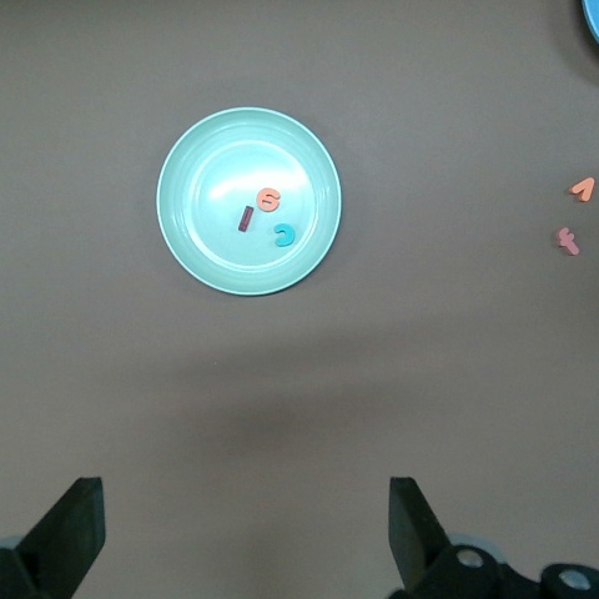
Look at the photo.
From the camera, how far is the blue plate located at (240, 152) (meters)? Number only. 0.525
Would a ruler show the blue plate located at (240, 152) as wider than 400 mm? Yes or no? no
